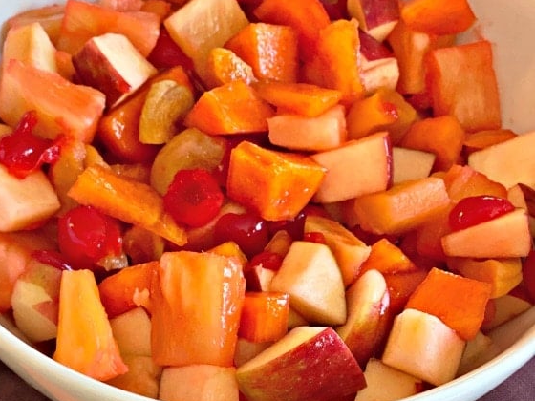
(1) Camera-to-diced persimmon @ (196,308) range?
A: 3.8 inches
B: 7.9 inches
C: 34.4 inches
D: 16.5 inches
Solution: D
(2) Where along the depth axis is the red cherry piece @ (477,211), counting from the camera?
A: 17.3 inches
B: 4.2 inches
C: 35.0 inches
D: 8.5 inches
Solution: A
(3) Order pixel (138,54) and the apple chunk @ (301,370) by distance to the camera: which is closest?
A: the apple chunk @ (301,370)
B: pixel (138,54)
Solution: A
